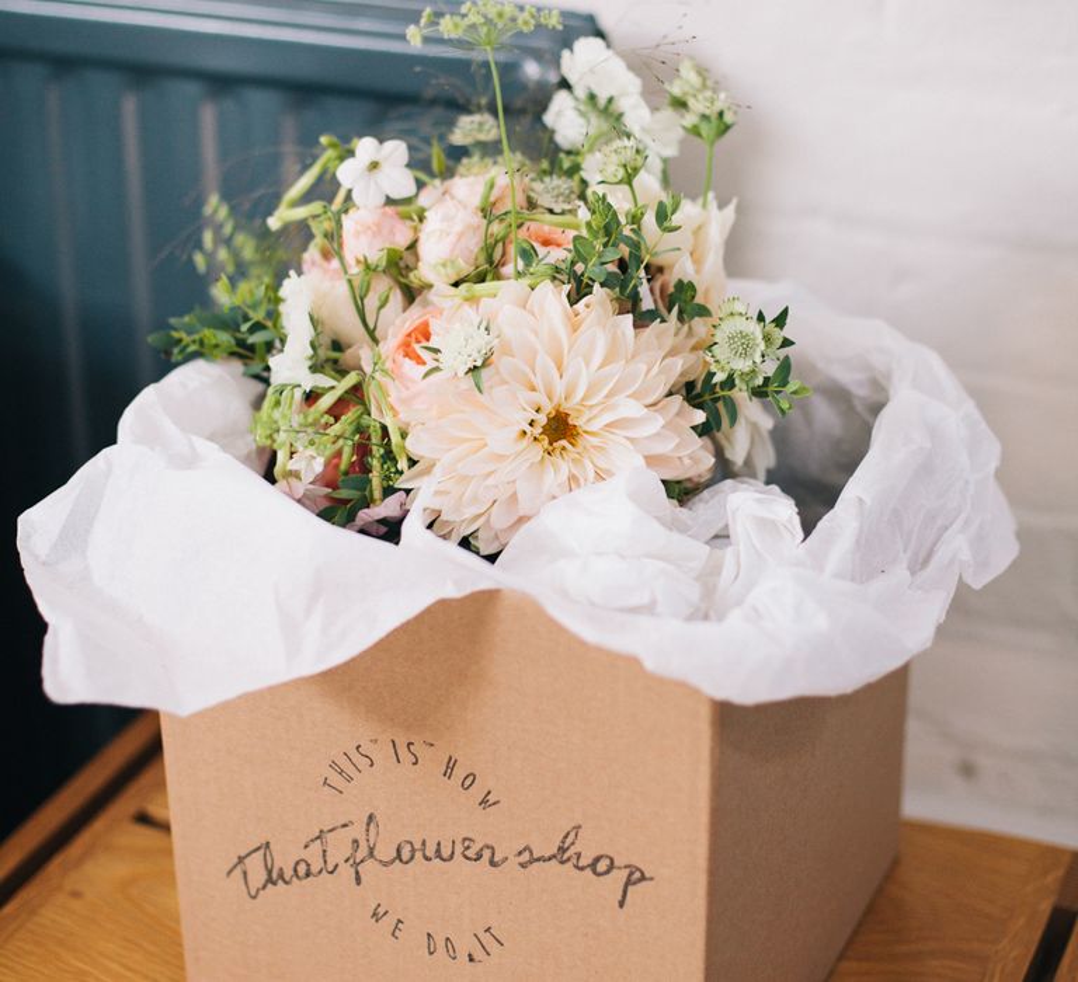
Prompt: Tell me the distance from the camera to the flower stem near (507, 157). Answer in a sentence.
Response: It's 770 mm away.

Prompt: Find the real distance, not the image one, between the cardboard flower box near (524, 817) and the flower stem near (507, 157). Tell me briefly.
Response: Roughly 252 mm in a straight line.

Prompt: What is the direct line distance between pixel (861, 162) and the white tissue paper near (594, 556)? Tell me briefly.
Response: Roughly 327 mm.

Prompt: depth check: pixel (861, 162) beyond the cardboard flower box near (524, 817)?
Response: Yep

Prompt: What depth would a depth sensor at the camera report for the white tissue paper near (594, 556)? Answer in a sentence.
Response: The white tissue paper near (594, 556) sits about 714 mm away.

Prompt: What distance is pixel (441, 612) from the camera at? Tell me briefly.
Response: Depth: 715 mm.

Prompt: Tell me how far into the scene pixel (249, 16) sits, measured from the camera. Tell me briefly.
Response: 970 mm, roughly.

